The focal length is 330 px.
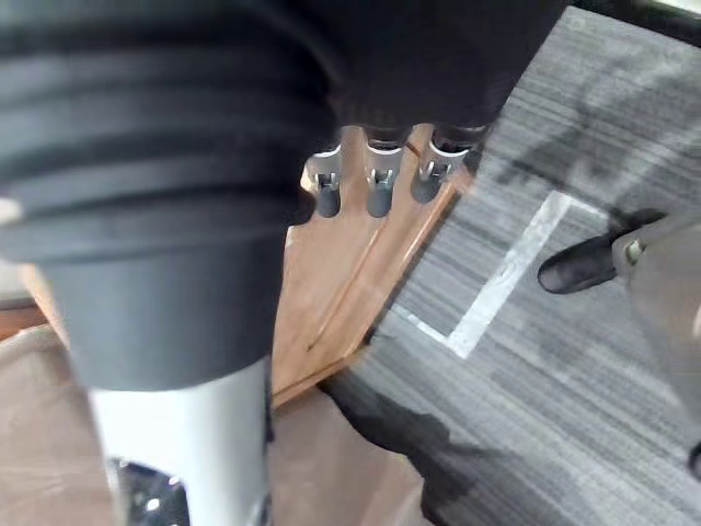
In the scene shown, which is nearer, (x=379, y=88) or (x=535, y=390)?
(x=379, y=88)

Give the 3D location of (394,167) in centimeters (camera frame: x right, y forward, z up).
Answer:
(2.6, 16.1, 5.3)

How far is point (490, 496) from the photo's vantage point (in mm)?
626

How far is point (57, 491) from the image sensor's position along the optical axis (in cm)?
33.3

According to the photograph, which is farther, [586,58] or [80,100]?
[586,58]

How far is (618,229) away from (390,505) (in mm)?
523

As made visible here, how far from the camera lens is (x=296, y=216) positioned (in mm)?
63

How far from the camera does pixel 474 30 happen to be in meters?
0.068

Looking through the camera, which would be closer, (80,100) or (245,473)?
(80,100)

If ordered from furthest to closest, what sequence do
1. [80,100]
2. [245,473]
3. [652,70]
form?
[652,70] → [245,473] → [80,100]

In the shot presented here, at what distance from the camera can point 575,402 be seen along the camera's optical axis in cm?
55.0

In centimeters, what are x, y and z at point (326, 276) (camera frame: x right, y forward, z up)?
(-1.7, 37.2, -0.1)

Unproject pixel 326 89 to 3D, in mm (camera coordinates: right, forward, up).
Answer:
(-3, 61, 35)

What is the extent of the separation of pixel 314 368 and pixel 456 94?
0.496 metres

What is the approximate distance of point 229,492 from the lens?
63 millimetres

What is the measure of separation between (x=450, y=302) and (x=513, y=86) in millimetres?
577

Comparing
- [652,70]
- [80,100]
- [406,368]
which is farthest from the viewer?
[406,368]

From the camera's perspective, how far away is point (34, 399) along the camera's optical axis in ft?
1.308

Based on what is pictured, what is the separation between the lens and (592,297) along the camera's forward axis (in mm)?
525

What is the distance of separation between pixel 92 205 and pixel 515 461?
745mm

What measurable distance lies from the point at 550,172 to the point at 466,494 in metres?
0.617

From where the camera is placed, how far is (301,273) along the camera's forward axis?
326mm
